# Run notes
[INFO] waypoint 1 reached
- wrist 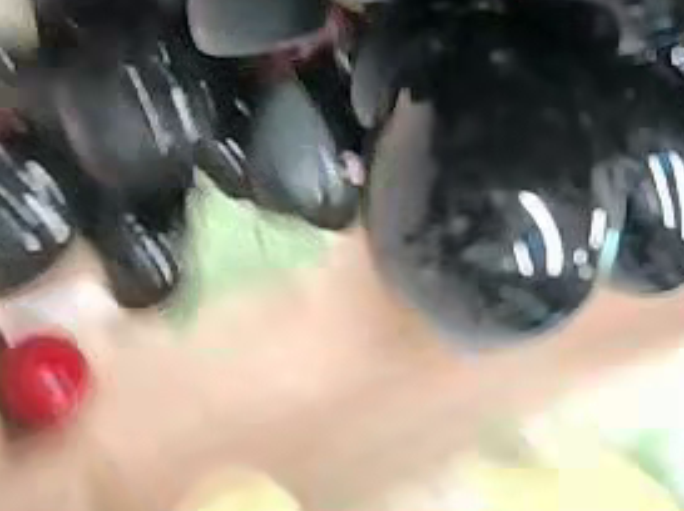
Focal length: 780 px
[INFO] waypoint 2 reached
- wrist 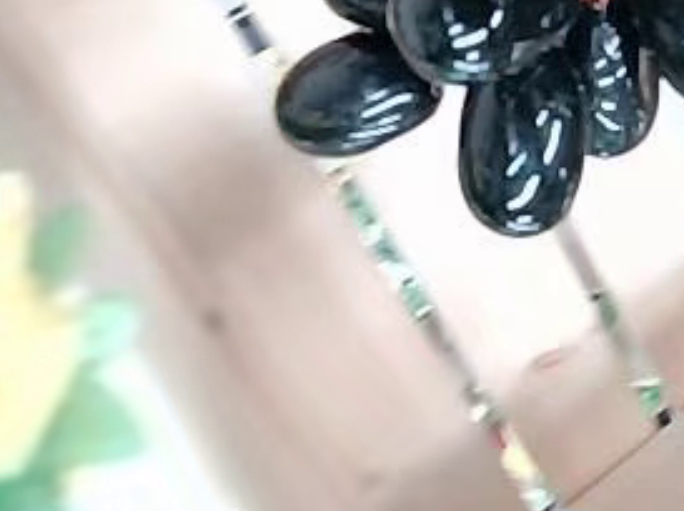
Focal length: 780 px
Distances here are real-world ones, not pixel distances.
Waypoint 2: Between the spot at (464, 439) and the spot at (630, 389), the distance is 9.0cm.
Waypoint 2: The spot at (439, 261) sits 35.0cm from the camera.
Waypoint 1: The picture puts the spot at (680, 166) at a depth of 7.9cm.
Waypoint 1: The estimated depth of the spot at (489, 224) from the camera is 7.1cm.
